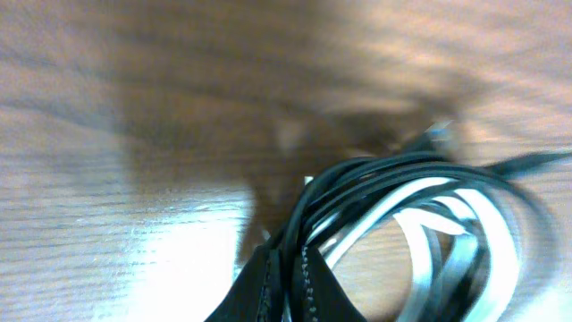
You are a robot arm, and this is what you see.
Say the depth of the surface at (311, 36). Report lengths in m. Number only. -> 0.115
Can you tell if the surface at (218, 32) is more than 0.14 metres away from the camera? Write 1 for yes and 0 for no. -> 0
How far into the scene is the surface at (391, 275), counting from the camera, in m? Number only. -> 0.149
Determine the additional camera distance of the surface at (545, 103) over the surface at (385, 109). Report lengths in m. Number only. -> 0.027
